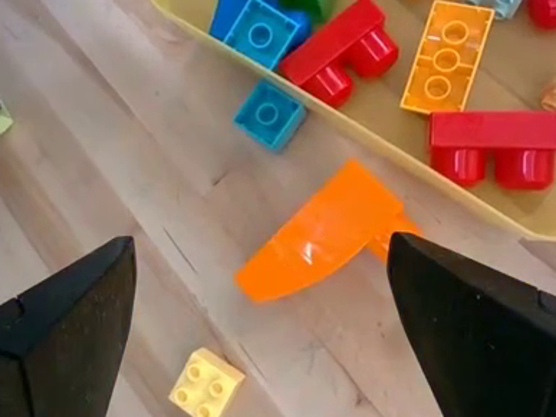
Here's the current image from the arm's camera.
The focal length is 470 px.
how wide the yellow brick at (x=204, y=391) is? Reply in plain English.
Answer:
My estimate is 3.1 cm.
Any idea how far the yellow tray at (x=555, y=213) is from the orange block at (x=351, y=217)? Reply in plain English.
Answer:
Roughly 10.5 cm in a straight line.
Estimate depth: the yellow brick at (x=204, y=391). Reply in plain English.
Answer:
The depth is 27.3 cm.
